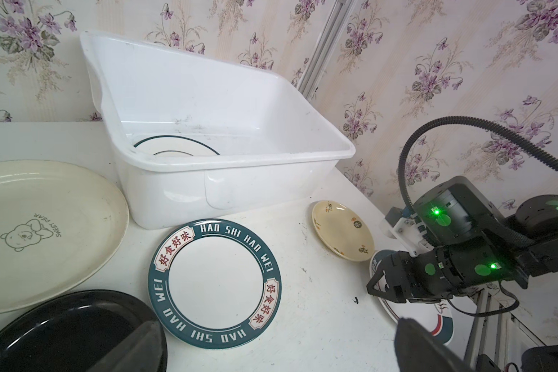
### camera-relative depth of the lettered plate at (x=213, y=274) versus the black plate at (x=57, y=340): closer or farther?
farther

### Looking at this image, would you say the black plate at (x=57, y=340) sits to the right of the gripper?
nope

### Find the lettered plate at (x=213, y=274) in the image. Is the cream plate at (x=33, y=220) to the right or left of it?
left

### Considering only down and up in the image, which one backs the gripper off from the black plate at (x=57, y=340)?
up

